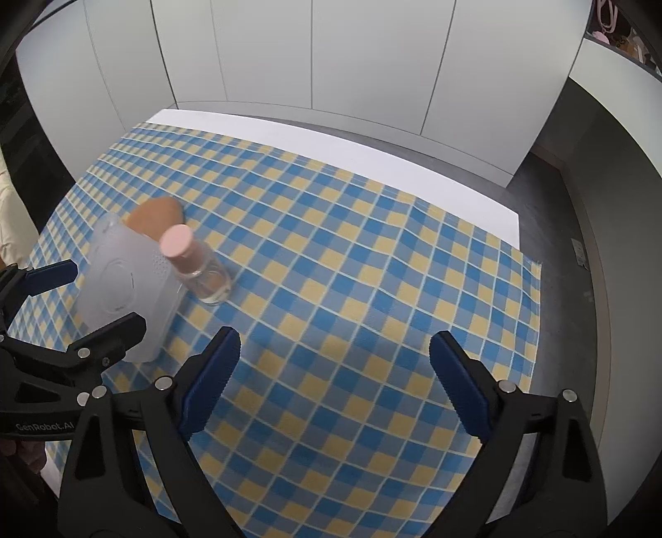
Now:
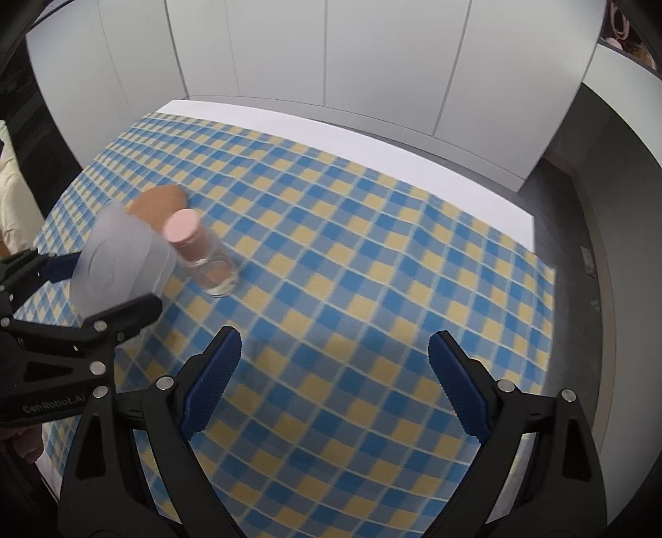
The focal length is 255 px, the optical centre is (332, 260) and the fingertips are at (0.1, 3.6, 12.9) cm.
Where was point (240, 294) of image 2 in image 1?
[237, 301]
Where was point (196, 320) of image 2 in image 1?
[196, 328]
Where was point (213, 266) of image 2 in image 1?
[209, 276]
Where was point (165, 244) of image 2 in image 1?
[162, 258]
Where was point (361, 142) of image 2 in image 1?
[348, 148]
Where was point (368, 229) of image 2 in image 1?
[357, 234]
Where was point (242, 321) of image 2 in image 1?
[241, 327]
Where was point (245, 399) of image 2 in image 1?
[248, 400]
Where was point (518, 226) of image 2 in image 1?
[504, 224]
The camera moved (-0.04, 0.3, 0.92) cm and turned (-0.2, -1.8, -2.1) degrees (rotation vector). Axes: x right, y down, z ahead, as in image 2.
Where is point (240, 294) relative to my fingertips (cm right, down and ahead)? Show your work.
In image 1: (237, 301)
Lens distortion: small
Without the rotation = (237, 301) rotated by (0.2, 1.8, 2.1) degrees = (245, 296)
Disparity in x = 245 - 240 = 5 px, too small to triangulate
Estimated depth ≈ 15.3 cm
Right of the camera ≈ -5.8 cm
Down from the camera ≈ 2.2 cm
Offset = (right, down, depth) - fingertips = (-5.8, 2.2, 15.3) - (0.1, 3.6, 12.9) = (-5.9, -1.4, 2.4) cm
Is that point where the fingertips would close? no
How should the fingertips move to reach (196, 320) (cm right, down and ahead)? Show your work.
In image 1: (196, 328)
Lens distortion: too large to triangulate
Estimated depth ≈ 14.3 cm
Right of the camera ≈ -8.7 cm
Down from the camera ≈ 3.9 cm
Offset = (right, down, depth) - fingertips = (-8.7, 3.9, 14.3) - (0.1, 3.6, 12.9) = (-8.8, 0.3, 1.4) cm
Is that point where the fingertips would close? no
